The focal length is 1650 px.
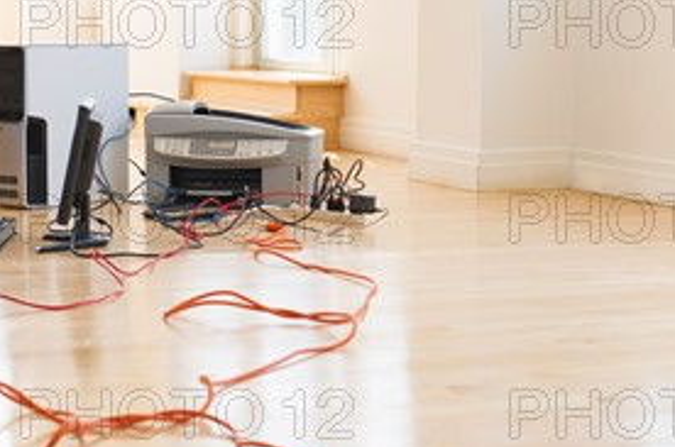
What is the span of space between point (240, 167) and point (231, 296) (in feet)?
3.95

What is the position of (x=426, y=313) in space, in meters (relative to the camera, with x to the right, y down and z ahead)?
(0.15, 0.15, 2.80)

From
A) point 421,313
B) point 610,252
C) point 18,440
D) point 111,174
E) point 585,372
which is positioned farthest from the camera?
point 111,174

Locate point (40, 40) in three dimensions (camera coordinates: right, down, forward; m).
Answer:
(-1.51, -0.93, 8.39)

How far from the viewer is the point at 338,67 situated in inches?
250

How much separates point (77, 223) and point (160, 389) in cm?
133

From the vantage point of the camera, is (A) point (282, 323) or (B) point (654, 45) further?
(B) point (654, 45)

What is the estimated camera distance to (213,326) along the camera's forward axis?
2.65 m

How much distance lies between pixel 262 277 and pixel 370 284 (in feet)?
0.69

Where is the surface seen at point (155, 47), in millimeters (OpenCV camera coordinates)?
(-834, -806, 7563)

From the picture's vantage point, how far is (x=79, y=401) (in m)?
2.10

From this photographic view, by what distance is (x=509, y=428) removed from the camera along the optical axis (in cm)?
202

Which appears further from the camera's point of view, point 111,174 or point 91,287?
point 111,174

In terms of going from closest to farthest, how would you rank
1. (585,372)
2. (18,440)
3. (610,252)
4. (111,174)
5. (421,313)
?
(18,440) → (585,372) → (421,313) → (610,252) → (111,174)

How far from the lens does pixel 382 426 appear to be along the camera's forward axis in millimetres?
2013

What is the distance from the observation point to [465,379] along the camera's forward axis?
90.2 inches

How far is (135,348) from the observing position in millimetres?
2452

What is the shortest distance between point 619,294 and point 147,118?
1.54 metres

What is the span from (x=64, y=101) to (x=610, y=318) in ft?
5.89

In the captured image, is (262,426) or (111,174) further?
(111,174)

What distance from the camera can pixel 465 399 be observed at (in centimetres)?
217

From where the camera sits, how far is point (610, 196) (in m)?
4.72

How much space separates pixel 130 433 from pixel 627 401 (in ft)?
2.18
